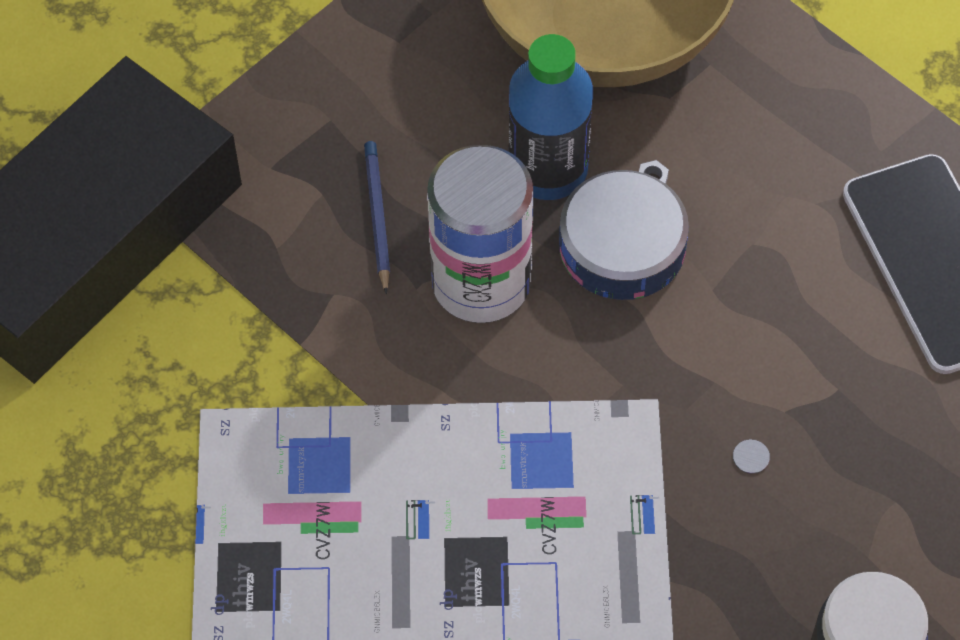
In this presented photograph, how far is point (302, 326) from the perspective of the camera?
162.2 cm

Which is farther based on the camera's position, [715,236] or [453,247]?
[715,236]

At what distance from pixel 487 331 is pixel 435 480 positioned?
0.372 feet

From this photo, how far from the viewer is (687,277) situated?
5.373 ft

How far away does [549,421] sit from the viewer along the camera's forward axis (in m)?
1.586

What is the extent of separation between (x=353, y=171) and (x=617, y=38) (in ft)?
0.697

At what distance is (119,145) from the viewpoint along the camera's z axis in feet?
5.296

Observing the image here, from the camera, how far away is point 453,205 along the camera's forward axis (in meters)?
1.523

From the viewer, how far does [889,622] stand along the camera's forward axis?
1387 mm

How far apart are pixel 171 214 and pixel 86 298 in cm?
8.0

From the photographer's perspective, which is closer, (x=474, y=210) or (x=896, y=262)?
(x=474, y=210)

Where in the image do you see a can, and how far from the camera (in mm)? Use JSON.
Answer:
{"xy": [623, 235], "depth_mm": 1613}

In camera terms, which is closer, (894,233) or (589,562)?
(589,562)

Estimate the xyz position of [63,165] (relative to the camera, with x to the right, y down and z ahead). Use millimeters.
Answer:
(-273, -101, 1607)

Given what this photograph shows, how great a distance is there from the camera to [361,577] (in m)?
1.535

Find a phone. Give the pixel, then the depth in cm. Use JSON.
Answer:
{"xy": [916, 247], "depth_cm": 163.8}

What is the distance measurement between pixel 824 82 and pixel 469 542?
427 millimetres

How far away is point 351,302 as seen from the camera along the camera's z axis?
1630mm

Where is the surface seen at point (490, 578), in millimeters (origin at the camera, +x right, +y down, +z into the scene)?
(7, 162, 1534)
